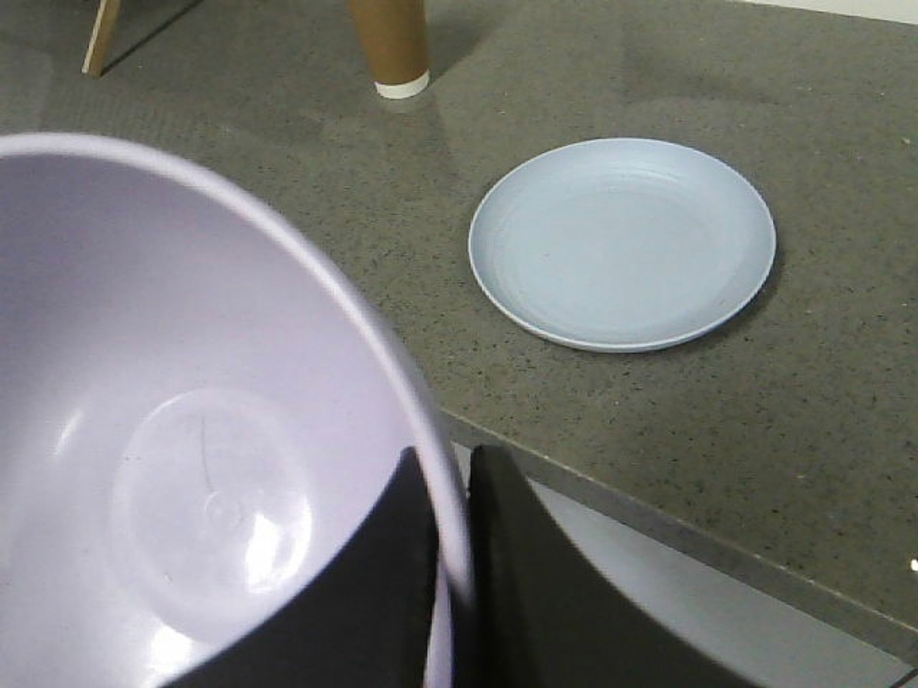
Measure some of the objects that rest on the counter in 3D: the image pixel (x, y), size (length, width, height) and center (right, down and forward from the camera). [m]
1. light blue plate: [623, 245]; [0.208, 0.205, 0.026]; [0.118, -0.076, 0.535] m

